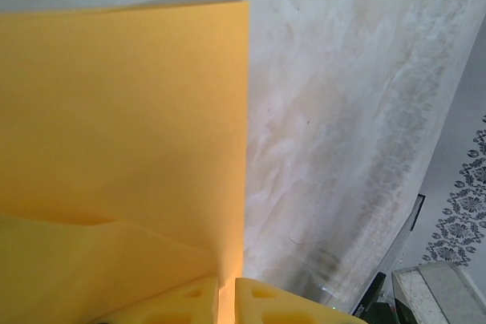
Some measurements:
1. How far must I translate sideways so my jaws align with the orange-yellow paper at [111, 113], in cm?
left 2.0
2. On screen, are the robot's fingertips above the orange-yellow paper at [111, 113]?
no
